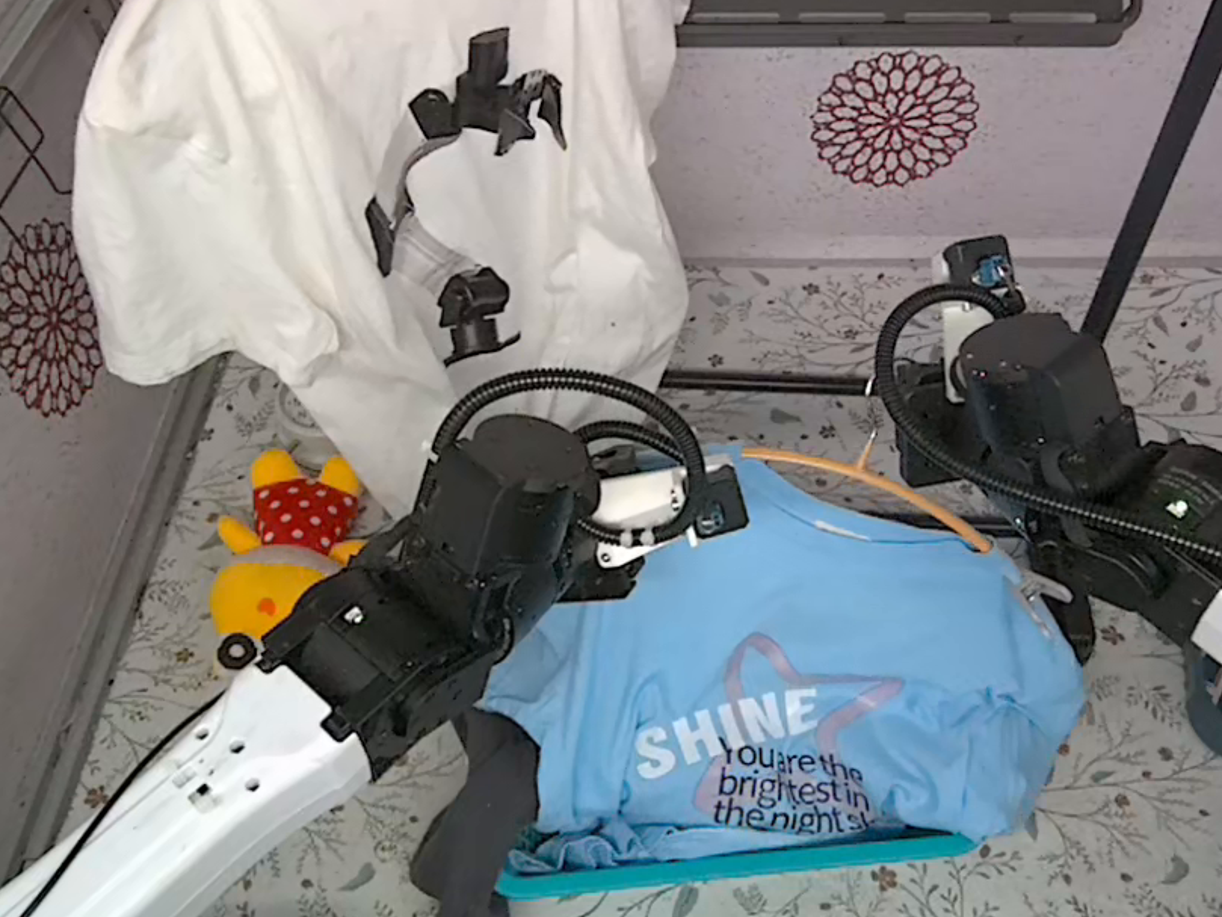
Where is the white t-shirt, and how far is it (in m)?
(375, 142), 0.737 m
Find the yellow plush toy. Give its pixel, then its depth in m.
(295, 518), 0.958 m
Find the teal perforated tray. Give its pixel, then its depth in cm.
(639, 872), 76.7 cm
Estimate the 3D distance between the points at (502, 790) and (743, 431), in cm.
43.8
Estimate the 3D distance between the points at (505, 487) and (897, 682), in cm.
39.1
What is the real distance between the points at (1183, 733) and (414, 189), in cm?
73.0
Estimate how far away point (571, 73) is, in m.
0.81
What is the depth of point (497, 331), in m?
0.94
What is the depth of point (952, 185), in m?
1.21
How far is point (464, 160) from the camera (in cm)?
78.7
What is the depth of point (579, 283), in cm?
94.7
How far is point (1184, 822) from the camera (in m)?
0.86
